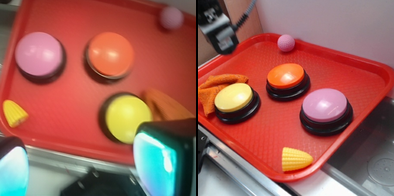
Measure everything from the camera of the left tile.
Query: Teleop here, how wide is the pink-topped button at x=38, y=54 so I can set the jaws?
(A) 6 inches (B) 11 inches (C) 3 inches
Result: (C) 3 inches
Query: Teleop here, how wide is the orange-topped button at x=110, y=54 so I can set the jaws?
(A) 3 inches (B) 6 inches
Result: (A) 3 inches
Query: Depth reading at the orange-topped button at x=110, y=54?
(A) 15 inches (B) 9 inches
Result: (B) 9 inches
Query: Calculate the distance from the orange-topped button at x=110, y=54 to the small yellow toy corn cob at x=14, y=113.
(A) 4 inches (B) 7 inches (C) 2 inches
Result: (B) 7 inches
